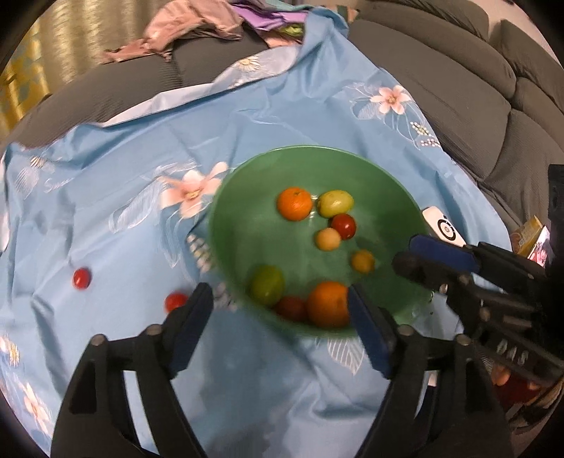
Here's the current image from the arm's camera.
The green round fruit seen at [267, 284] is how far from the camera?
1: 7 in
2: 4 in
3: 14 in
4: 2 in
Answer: 1: 7 in
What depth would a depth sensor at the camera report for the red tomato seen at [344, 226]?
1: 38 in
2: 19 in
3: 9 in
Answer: 3: 9 in
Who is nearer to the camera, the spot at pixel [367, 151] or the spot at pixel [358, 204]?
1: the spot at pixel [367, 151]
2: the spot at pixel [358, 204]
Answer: 2: the spot at pixel [358, 204]
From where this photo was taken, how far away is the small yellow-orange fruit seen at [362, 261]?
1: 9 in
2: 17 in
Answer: 1: 9 in
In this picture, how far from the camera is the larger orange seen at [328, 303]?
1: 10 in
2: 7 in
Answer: 2: 7 in
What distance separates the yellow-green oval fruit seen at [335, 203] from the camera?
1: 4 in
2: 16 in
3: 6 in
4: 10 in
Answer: 4: 10 in
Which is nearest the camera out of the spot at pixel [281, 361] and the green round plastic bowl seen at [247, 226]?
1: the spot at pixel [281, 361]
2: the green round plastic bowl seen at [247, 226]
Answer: 1: the spot at pixel [281, 361]
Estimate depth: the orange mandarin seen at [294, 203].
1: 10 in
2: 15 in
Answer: 1: 10 in
